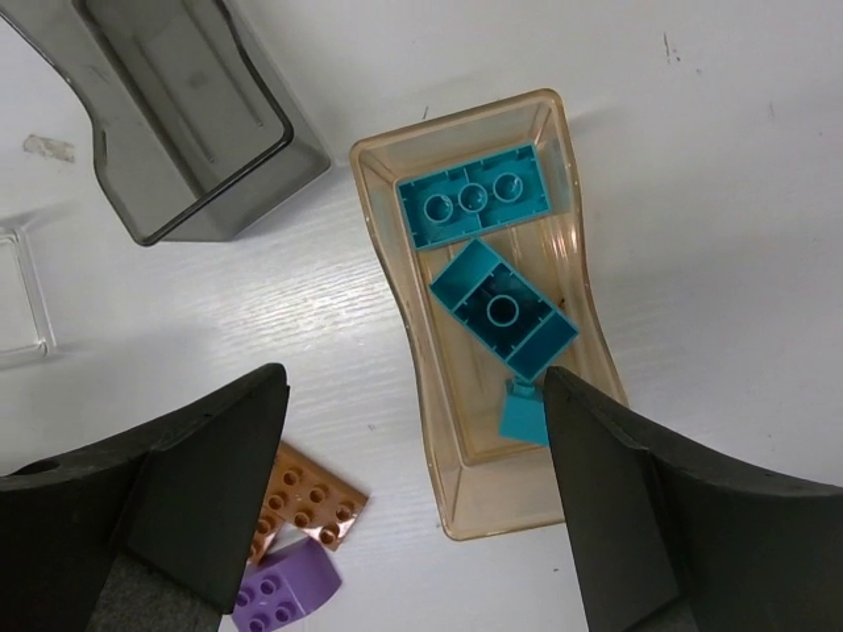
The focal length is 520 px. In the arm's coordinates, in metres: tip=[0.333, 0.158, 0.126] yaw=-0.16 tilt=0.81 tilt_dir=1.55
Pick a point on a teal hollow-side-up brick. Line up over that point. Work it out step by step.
Teal hollow-side-up brick: pixel (524, 329)
Where the gripper would land: (455, 336)
Error right in the picture ≈ 0.033 m
Error up in the picture ≈ 0.007 m
Picture right, in the arm's axes = (cos(yaw), sin(yaw)) = (cos(-0.16), sin(-0.16)) = (0.987, -0.159)
Picture up, in the arm's axes = (-sin(yaw), cos(yaw)) = (0.159, 0.987)
Move = error right × picture right + error up × picture up = 0.033 × (0.987, -0.159) + 0.007 × (0.159, 0.987) = (0.034, 0.002) m
Goal = tip + move = (0.333, 0.158) + (0.034, 0.002) = (0.367, 0.160) m
Length of the move = √(0.034² + 0.002²) = 0.034 m
Already lined up (within 0.02 m)? 0.034 ≥ 0.02, so no
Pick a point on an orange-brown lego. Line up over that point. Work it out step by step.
Orange-brown lego: pixel (306, 497)
Where the gripper would land: (455, 336)
Error right in the picture ≈ -0.076 m
Error up in the picture ≈ -0.084 m
Picture right, in the arm's axes = (cos(yaw), sin(yaw)) = (cos(-0.16), sin(-0.16)) = (0.987, -0.159)
Picture up, in the arm's axes = (-sin(yaw), cos(yaw)) = (0.159, 0.987)
Move = error right × picture right + error up × picture up = -0.076 × (0.987, -0.159) + (-0.084) × (0.159, 0.987) = (-0.088, -0.071) m
Goal = tip + move = (0.333, 0.158) + (-0.088, -0.071) = (0.245, 0.087) m
Length of the move = √((-0.088)² + (-0.071)²) = 0.113 m
Already lined up (within 0.02 m)? 0.113 ≥ 0.02, so no
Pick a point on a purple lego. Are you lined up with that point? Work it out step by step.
Purple lego: pixel (294, 579)
Where the gripper would land: (455, 336)
Error right in the picture ≈ -0.080 m
Error up in the picture ≈ -0.124 m
Picture right, in the arm's axes = (cos(yaw), sin(yaw)) = (cos(-0.16), sin(-0.16)) = (0.987, -0.159)
Picture up, in the arm's axes = (-sin(yaw), cos(yaw)) = (0.159, 0.987)
Move = error right × picture right + error up × picture up = -0.080 × (0.987, -0.159) + (-0.124) × (0.159, 0.987) = (-0.099, -0.110) m
Goal = tip + move = (0.333, 0.158) + (-0.099, -0.110) = (0.234, 0.048) m
Length of the move = √((-0.099)² + (-0.110)²) = 0.148 m
Lined up (within 0.02 m)? 0.148 ≥ 0.02, so no
